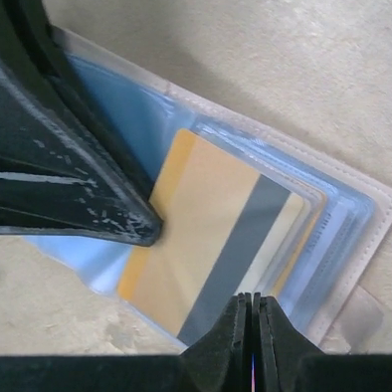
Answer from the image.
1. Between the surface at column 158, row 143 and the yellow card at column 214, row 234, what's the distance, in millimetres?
42 mm
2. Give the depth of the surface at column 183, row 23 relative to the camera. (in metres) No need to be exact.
0.19 m
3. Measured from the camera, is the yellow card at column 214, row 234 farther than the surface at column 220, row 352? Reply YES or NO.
YES
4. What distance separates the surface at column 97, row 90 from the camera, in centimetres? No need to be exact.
17 cm
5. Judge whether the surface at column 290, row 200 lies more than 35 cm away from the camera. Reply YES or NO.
NO
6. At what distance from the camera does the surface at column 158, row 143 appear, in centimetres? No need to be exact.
17 cm
